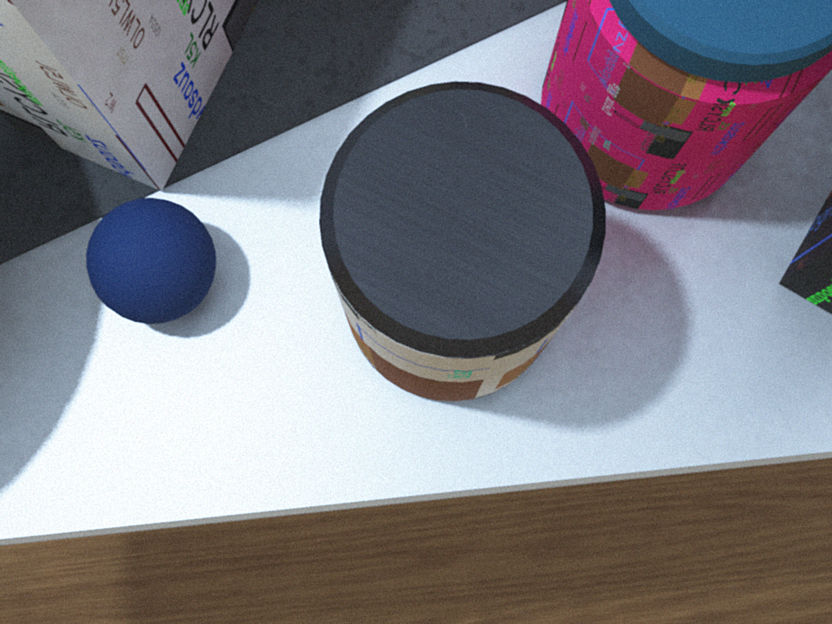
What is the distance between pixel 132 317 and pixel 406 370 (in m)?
0.100

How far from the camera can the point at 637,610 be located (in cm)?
105.0

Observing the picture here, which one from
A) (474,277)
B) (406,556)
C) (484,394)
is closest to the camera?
(474,277)

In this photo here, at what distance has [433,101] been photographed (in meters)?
0.270

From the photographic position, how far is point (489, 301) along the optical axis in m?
0.260

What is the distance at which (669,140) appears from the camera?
30.7cm

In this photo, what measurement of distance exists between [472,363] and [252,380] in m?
0.121

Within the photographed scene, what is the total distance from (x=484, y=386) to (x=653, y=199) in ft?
0.301

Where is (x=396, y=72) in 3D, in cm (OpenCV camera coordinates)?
(-0.7, -8.9, 38.7)

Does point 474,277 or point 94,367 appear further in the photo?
point 94,367

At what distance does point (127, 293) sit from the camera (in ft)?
1.099

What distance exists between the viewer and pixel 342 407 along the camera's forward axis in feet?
1.197

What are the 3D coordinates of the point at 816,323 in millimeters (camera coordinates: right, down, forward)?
(143, 4, 370)

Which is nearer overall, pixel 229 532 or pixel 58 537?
pixel 58 537

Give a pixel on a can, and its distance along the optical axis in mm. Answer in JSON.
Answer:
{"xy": [460, 236], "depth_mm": 263}

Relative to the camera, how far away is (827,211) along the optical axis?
364 millimetres

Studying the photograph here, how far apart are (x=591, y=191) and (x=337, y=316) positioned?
0.132 metres

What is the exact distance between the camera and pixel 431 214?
26.4cm
